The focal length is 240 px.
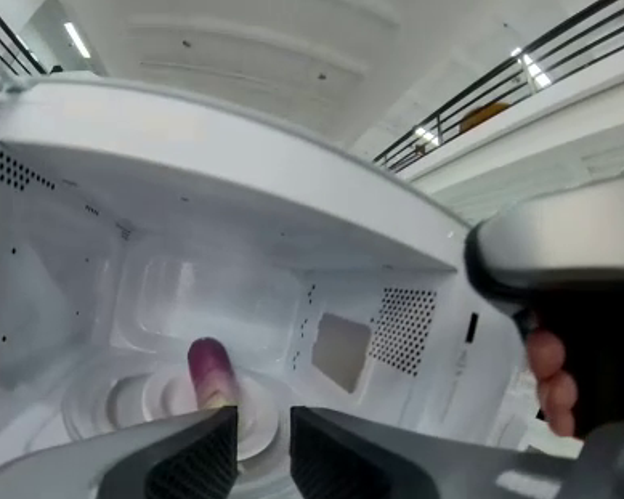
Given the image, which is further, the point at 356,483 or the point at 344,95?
the point at 344,95

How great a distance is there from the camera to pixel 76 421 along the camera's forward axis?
9.8cm

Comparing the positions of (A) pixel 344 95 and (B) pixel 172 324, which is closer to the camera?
(B) pixel 172 324

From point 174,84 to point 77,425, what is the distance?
725.5 cm

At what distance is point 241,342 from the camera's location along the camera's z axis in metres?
0.351

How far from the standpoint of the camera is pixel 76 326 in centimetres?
18.3

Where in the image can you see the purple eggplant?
[210,365]

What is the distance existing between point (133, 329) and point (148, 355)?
0.149 ft

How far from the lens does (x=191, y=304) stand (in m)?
0.326

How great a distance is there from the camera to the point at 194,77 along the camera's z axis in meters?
4.942

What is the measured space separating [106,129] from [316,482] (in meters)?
0.179

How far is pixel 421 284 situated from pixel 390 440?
13.9 cm

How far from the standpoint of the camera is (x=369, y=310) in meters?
0.234

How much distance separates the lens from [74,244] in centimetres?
16.0

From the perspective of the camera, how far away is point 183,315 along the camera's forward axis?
320 millimetres

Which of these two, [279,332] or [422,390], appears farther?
[279,332]

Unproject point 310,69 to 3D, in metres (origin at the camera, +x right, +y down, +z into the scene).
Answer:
(0.084, -3.764, 4.653)

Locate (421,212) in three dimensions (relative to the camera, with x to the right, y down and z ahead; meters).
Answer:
(0.067, -0.024, 0.148)
